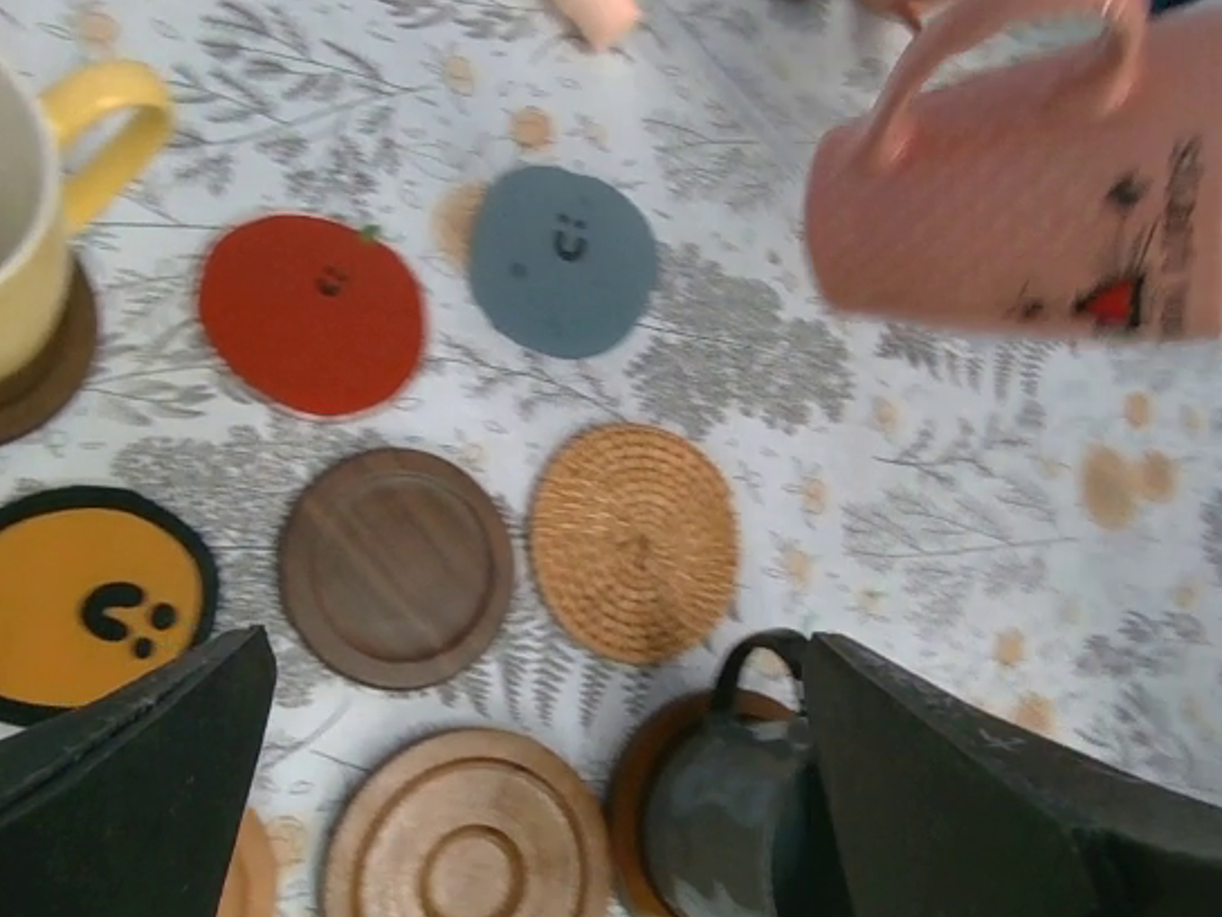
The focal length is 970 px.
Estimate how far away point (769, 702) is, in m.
0.411
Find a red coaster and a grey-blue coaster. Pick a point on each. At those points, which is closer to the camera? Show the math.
Red coaster: at (308, 291), depth ≈ 36.2 cm
Grey-blue coaster: at (560, 234), depth ≈ 40.9 cm
Compare the depths: 36.2 < 40.9
Closer to the camera: red coaster
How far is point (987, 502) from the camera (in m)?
0.485
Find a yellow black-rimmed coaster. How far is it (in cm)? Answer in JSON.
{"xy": [70, 598], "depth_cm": 31.8}
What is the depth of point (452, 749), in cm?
35.3
